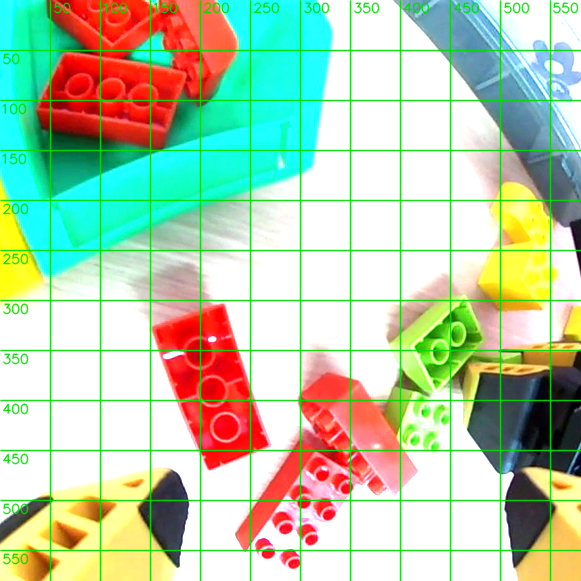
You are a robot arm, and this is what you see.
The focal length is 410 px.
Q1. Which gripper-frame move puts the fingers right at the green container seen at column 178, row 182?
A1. Left 61 mm / up 61 mm / forward 77 mm

